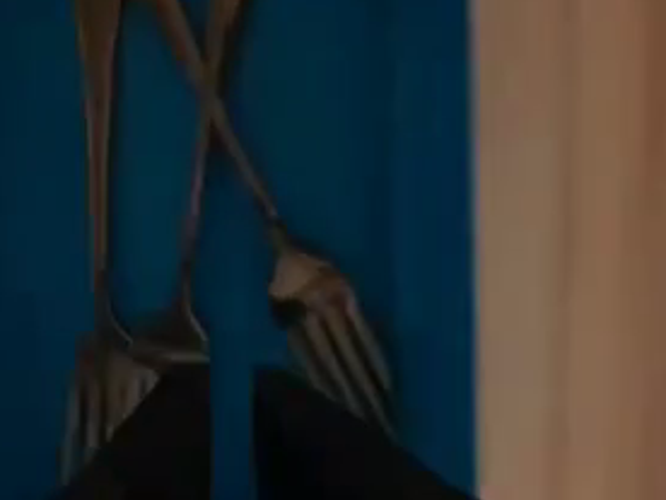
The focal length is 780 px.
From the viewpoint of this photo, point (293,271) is 25 cm away.
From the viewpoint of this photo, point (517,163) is 26 cm away.
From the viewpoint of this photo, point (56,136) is 25 cm away.
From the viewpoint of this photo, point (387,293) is 25 cm away.
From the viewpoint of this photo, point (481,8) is 26 cm away.
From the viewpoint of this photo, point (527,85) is 26 cm away.
